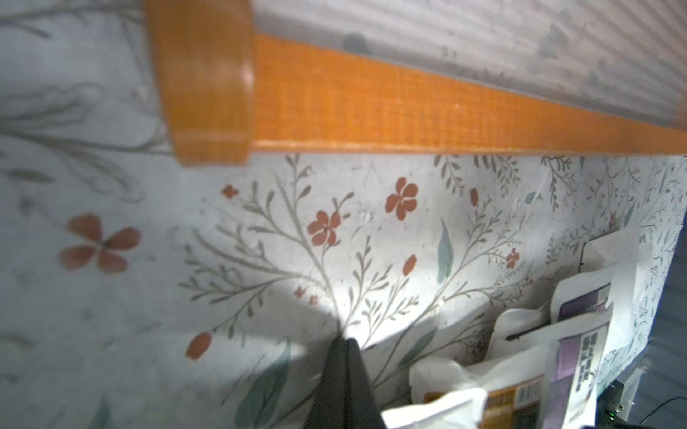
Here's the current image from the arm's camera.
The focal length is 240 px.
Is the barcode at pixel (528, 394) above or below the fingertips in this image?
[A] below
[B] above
[A]

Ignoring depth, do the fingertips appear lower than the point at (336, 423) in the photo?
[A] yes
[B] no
[B]

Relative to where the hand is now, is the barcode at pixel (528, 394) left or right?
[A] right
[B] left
[A]

